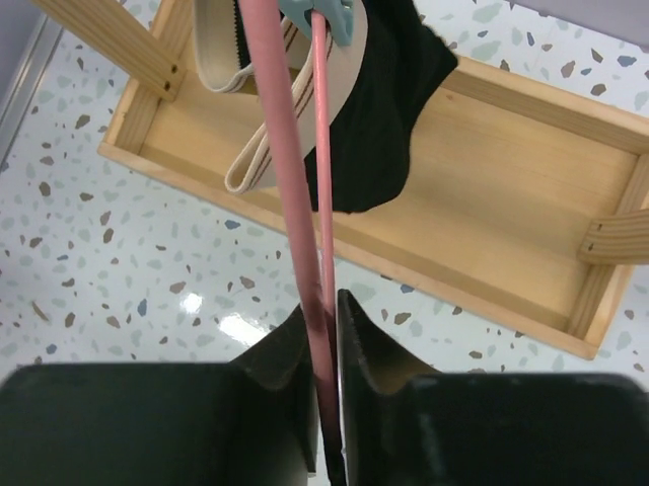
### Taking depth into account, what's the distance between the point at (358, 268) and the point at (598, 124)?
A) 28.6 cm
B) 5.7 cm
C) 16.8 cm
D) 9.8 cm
A

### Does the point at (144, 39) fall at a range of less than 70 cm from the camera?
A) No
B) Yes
B

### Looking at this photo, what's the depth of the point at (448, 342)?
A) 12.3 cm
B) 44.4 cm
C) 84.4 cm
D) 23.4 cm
B

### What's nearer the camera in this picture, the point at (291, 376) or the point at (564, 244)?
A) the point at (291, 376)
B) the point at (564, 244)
A

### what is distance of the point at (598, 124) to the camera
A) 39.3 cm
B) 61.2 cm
A

